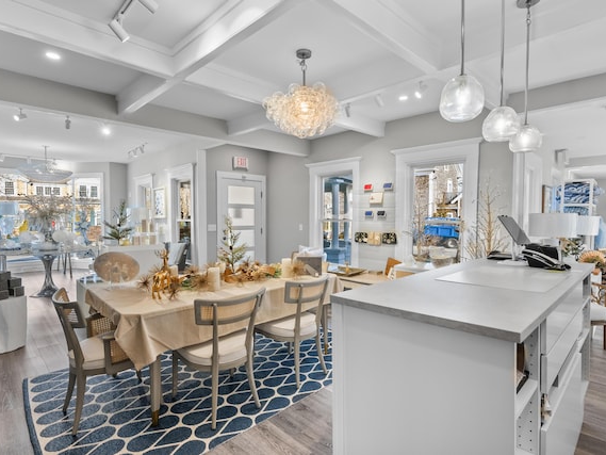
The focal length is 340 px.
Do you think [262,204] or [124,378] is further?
[262,204]

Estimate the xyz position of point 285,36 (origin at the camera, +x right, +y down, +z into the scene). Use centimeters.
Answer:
(-12, -142, 256)

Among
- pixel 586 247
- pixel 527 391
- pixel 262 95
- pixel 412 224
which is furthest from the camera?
pixel 586 247

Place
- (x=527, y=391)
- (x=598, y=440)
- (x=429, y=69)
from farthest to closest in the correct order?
(x=429, y=69), (x=598, y=440), (x=527, y=391)

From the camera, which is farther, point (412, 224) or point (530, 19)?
point (412, 224)

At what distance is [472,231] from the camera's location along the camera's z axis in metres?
4.03

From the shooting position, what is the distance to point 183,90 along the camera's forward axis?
3671mm

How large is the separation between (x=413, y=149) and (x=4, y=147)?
7.45 metres

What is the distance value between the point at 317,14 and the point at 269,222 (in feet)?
15.4

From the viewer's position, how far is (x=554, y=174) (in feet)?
18.7

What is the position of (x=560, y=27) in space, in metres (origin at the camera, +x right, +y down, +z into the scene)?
(1.59, -1.23, 2.08)

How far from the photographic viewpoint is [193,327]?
229cm

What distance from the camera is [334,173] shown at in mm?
5568

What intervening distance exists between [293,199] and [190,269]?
11.8 ft

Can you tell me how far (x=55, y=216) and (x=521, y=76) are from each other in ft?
22.3

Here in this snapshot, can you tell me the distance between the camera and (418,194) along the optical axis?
15.3 feet

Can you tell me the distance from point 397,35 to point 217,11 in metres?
1.18

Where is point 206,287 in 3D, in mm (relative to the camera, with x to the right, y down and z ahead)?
(-748, 461, 2678)

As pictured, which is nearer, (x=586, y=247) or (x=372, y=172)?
(x=372, y=172)

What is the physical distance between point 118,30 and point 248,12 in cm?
80

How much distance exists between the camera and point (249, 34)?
7.05ft

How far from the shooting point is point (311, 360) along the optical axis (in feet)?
10.3

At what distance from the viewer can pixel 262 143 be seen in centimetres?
518
